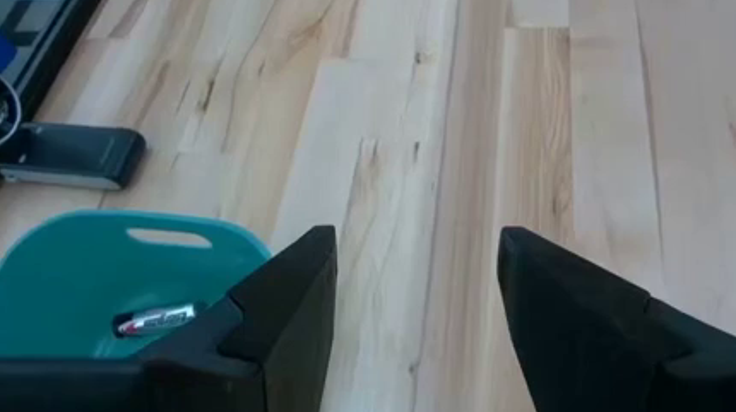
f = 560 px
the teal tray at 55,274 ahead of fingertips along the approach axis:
6 inches
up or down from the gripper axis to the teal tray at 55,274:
down
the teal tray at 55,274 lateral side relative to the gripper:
left
